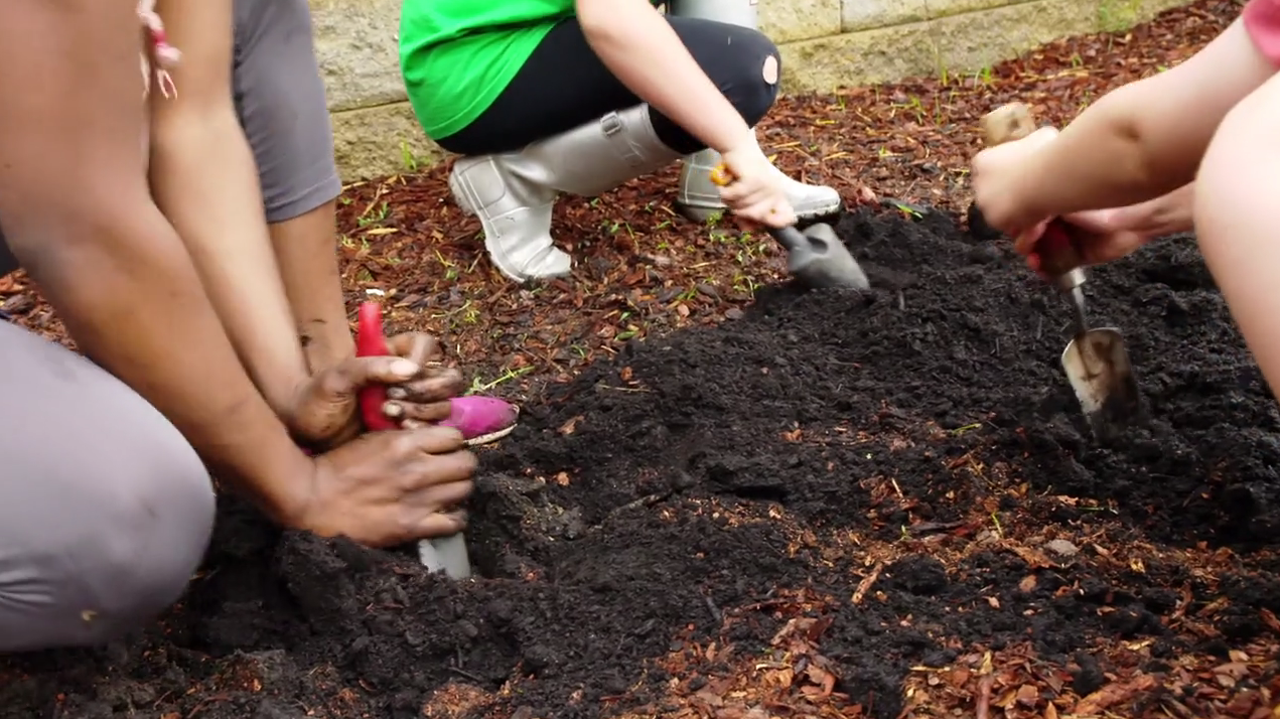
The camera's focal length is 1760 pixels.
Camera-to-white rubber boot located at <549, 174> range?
about 1.90 m
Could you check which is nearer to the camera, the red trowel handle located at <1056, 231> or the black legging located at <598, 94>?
the red trowel handle
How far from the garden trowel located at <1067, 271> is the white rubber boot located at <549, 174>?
about 0.67 m
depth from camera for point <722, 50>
about 1.90 m
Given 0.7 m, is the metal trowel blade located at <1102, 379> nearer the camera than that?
no
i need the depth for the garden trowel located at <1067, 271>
about 1.41 m
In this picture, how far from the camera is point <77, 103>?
about 1.11 m
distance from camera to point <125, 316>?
about 1.17 m
